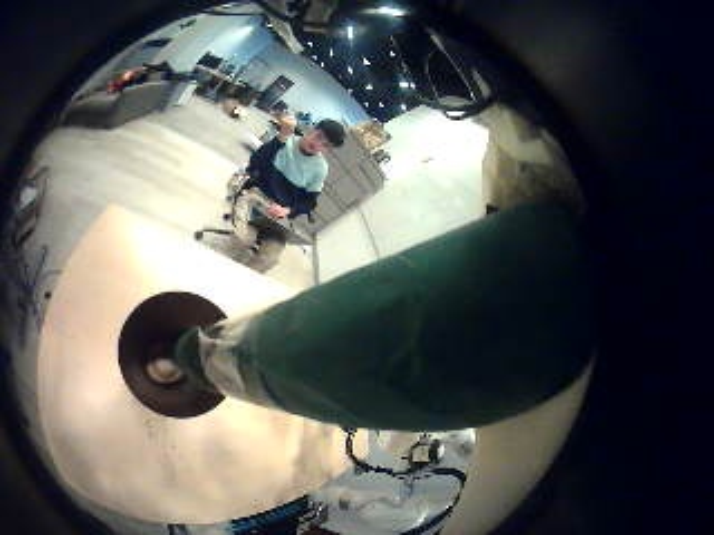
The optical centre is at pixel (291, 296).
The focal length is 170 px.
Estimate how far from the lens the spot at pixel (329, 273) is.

~1.989 meters

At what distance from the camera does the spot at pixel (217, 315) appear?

~0.149 meters

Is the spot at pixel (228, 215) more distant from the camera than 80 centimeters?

Yes

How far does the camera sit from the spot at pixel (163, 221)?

~1.018 meters

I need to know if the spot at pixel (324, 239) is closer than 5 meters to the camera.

Yes

